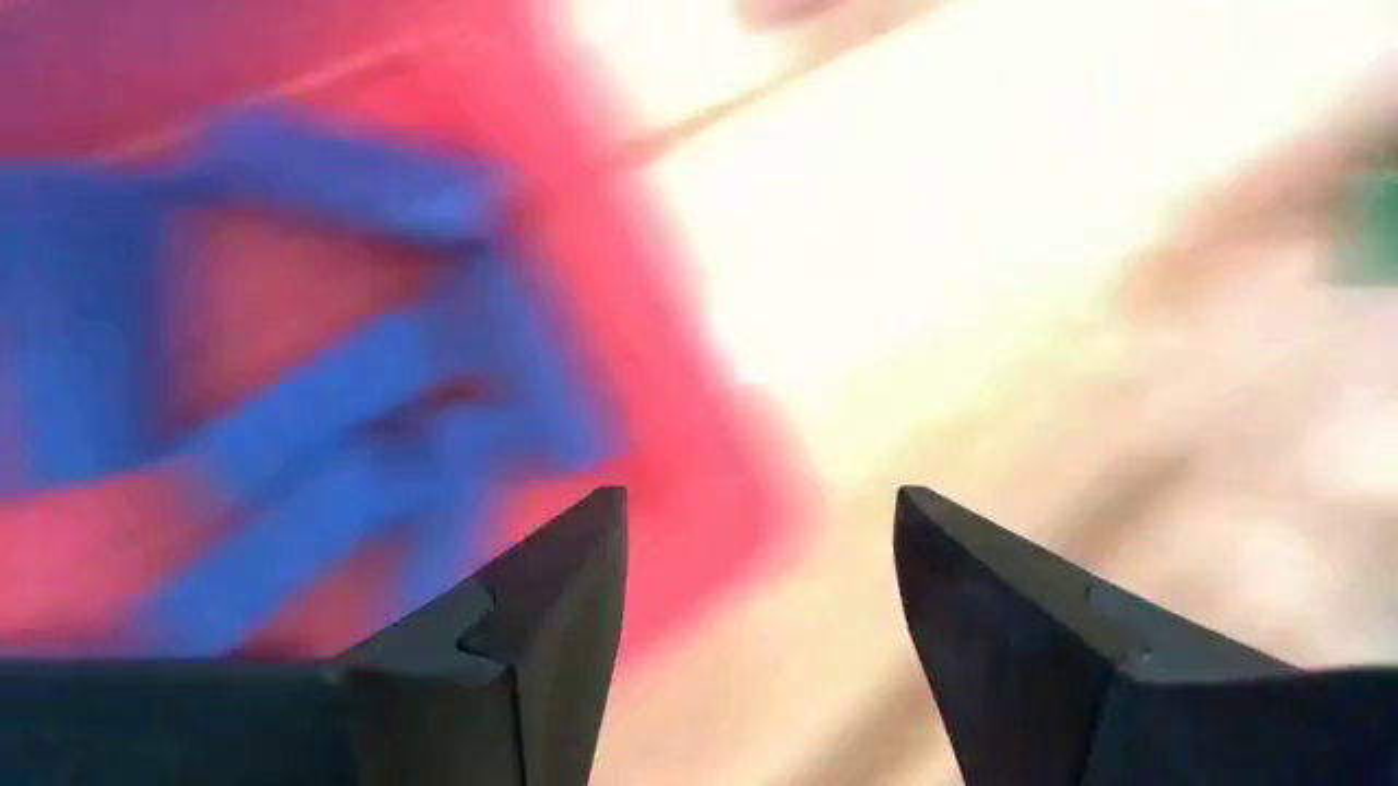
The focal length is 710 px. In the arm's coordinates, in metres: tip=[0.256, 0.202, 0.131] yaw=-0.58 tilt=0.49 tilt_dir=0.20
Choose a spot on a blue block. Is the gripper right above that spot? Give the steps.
Blue block: pixel (79, 217)
Where the gripper would land: (598, 453)
Error right in the picture ≈ -0.136 m
Error up in the picture ≈ 0.066 m
Picture right, in the arm's axes = (cos(yaw), sin(yaw)) = (cos(-0.58), sin(-0.58)) = (0.836, -0.548)
Picture up, in the arm's axes = (-sin(yaw), cos(yaw)) = (0.548, 0.836)
Move = error right × picture right + error up × picture up = -0.136 × (0.836, -0.548) + 0.066 × (0.548, 0.836) = (-0.078, 0.130) m
Goal = tip + move = (0.256, 0.202) + (-0.078, 0.130) = (0.178, 0.332) m
Length of the move = √((-0.078)² + 0.130²) = 0.152 m
Lined up (within 0.02 m)? 0.152 ≥ 0.02, so no
